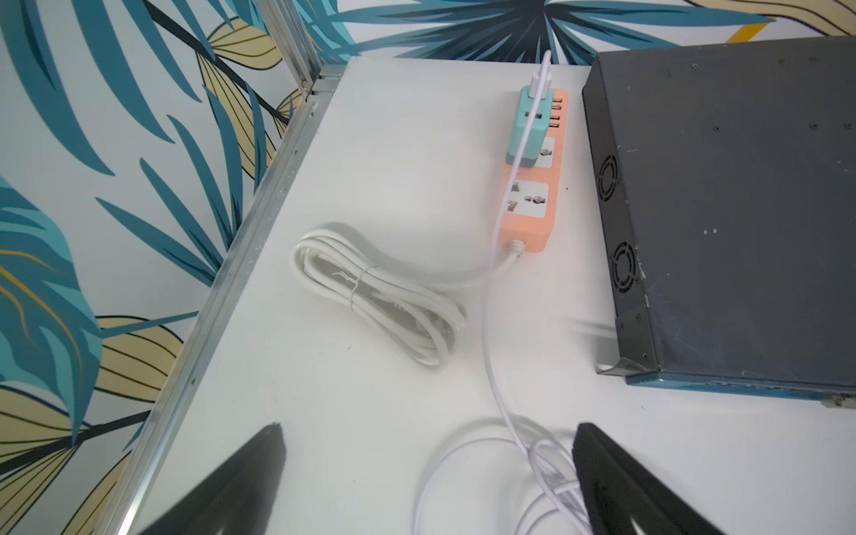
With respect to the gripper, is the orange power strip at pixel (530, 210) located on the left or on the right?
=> Right.
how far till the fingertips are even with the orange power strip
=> 18.2 centimetres.
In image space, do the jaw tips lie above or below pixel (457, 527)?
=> Above.
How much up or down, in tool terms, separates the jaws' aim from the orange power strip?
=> Up by 1.3 centimetres.
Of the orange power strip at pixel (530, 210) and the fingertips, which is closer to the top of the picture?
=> The orange power strip at pixel (530, 210).
